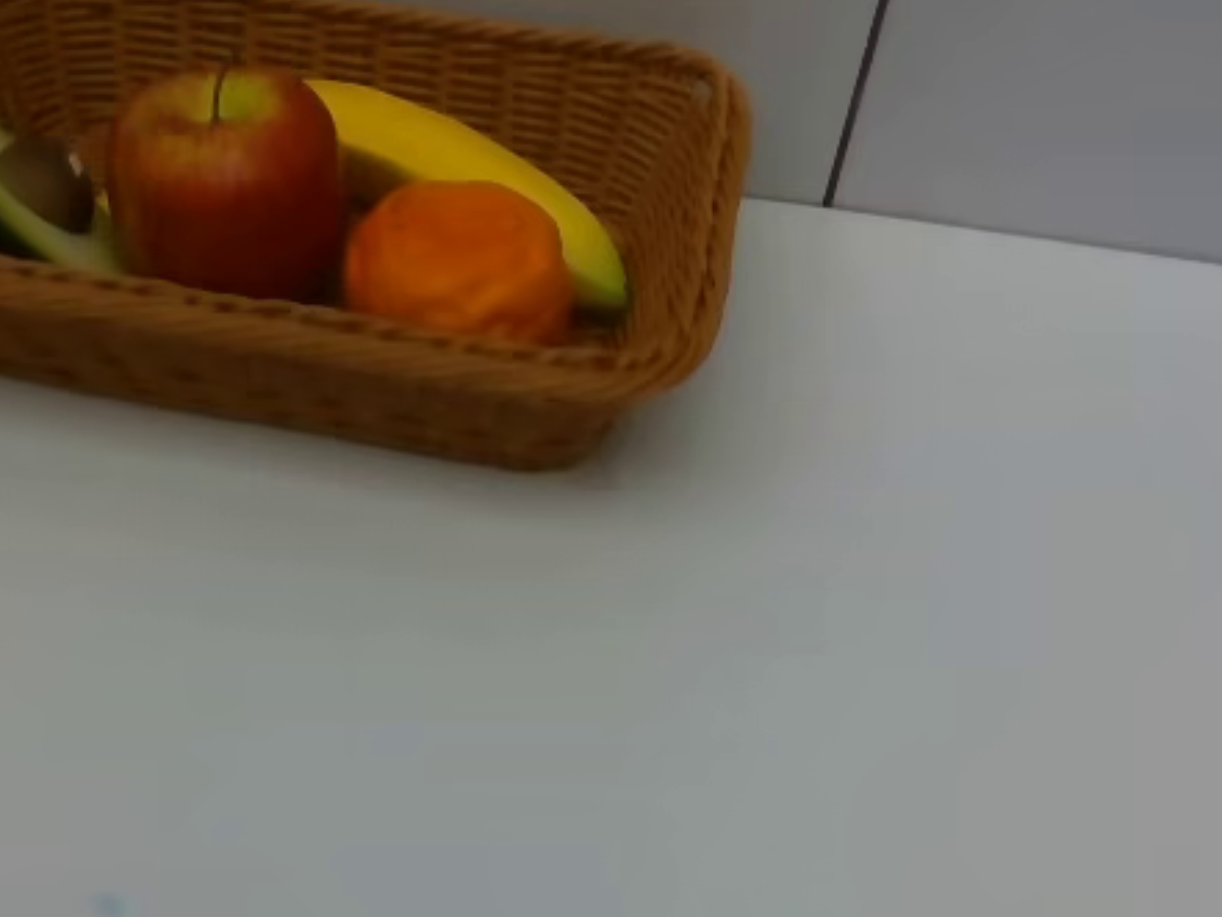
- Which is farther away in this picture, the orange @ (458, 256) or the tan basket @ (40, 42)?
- I think the tan basket.
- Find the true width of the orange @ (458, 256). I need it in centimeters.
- Approximately 7.0 cm.
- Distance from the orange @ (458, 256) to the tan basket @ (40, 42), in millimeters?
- approx 213 mm
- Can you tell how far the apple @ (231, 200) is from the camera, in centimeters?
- Depth: 52.7 cm.
